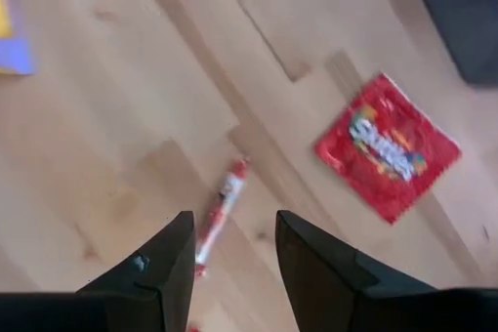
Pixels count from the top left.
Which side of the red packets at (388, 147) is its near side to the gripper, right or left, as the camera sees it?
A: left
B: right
A

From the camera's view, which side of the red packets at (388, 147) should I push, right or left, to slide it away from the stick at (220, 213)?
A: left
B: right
A

